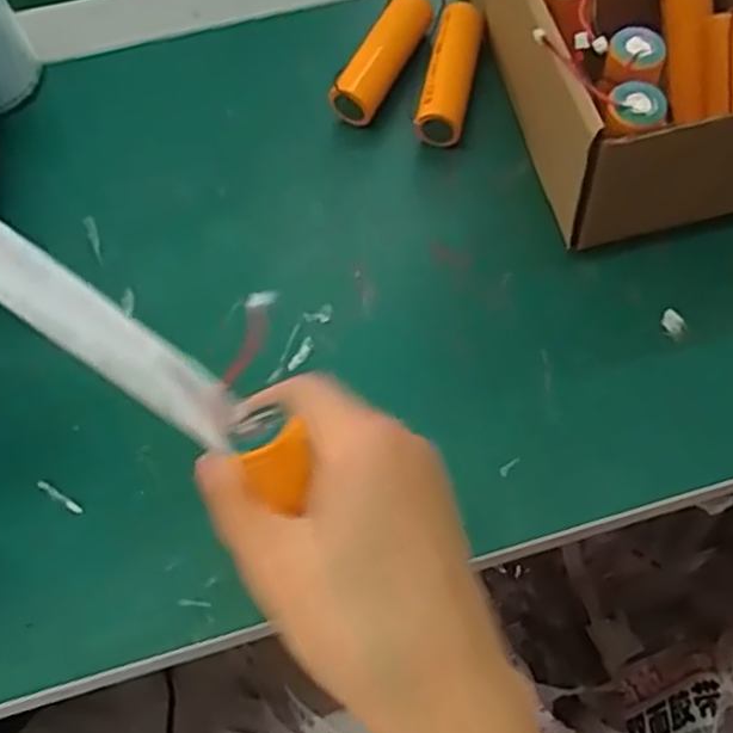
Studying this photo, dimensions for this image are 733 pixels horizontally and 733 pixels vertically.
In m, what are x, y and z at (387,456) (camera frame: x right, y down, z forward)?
(0.006, 0.024, 0.213)

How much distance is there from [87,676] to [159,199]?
213 millimetres

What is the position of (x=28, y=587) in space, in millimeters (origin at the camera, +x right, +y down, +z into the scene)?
(-126, 84, 314)

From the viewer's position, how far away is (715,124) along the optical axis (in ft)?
0.947

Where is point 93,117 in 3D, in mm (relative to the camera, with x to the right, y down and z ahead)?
(-132, -122, 418)

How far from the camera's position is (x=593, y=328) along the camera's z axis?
333 millimetres

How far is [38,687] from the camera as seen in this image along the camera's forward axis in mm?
295

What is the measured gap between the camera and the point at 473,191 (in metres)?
0.371

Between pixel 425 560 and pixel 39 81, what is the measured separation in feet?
1.105

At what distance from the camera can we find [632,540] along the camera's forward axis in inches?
30.44

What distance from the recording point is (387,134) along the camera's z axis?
39.0 centimetres

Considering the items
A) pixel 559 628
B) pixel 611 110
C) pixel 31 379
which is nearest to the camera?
pixel 611 110

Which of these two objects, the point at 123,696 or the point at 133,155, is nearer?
the point at 133,155

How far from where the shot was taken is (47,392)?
0.350 m

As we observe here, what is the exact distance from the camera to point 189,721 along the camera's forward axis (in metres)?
0.448

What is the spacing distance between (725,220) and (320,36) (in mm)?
224

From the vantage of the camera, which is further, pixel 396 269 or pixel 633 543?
pixel 633 543

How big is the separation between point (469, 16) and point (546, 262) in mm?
133

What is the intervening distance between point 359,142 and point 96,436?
0.593 ft

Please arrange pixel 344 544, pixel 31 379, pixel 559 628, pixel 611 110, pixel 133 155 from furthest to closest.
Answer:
1. pixel 559 628
2. pixel 133 155
3. pixel 31 379
4. pixel 611 110
5. pixel 344 544

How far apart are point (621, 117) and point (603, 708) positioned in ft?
2.041

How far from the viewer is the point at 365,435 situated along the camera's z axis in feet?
0.710

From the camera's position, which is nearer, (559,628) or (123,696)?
(123,696)
